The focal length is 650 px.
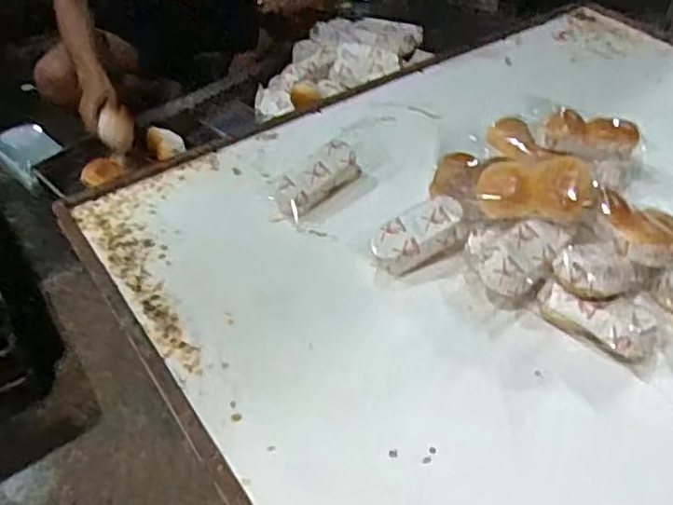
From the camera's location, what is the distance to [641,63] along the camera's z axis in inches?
53.08

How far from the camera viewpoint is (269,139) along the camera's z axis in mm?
1143

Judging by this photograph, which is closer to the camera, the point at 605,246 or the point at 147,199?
the point at 605,246

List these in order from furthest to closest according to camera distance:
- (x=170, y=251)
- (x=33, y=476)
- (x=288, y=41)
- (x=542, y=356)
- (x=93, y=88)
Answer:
(x=288, y=41) > (x=93, y=88) > (x=33, y=476) > (x=170, y=251) > (x=542, y=356)

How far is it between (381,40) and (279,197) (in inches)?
25.40

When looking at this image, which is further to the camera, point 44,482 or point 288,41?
point 288,41

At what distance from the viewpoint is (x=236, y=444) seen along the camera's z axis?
2.348ft

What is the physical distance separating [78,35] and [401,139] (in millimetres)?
685

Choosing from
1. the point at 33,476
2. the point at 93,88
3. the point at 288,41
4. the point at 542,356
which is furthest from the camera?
the point at 288,41

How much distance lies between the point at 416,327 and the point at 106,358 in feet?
1.991

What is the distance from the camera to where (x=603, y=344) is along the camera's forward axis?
0.781m

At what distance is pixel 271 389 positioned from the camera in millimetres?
780

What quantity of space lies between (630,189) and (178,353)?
727mm

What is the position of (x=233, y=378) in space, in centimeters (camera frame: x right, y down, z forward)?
(-12.5, 15.4, 79.2)

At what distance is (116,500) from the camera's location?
996 millimetres

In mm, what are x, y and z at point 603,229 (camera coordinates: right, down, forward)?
(341, -29, 831)

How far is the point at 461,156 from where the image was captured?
1019 mm

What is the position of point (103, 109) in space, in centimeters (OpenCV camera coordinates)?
(-43.2, -26.6, 121.0)

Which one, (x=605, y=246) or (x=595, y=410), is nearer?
(x=595, y=410)

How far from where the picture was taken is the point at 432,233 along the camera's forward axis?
895 mm

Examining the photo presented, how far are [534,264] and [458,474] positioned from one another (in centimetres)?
27.6

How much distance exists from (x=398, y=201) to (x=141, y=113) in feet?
2.511

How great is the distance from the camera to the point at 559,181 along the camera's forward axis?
0.841 m
